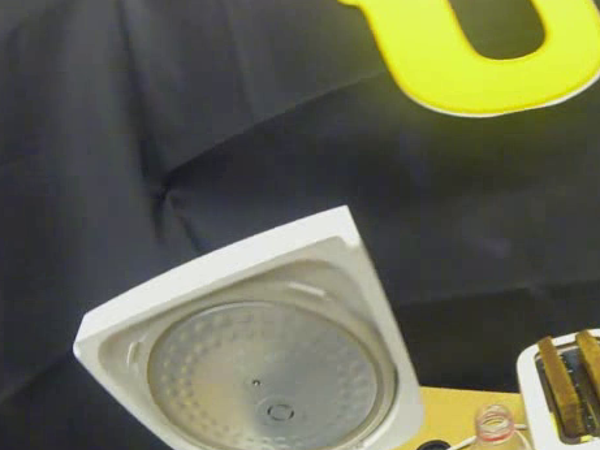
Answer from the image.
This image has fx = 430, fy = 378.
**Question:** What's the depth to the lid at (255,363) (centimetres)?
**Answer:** 28.9 cm

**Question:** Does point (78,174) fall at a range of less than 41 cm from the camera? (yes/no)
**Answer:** no

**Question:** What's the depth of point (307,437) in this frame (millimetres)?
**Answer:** 313 mm

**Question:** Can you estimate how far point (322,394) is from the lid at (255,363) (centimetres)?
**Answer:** 6.0 cm

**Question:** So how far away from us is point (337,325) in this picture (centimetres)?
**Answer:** 27.0 cm

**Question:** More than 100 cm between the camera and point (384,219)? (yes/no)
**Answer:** no

